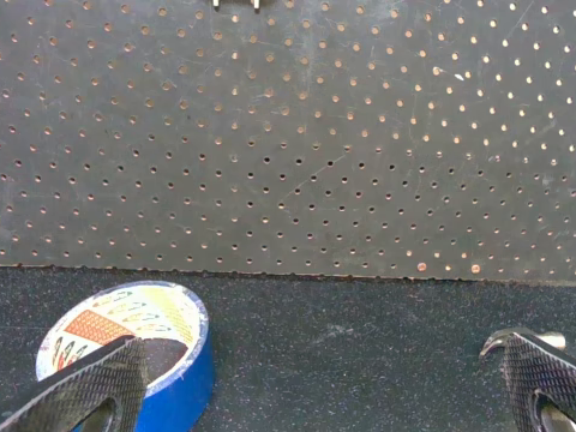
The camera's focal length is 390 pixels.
How far are the tips of the gripper jaws from the pegboard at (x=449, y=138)?
Options: 0.065 m | 0.164 m | 0.260 m | 0.103 m
=> 0.260 m
how far the tape roll from gripper fingers
Options: 0.146 m | 0.209 m | 0.102 m
=> 0.209 m
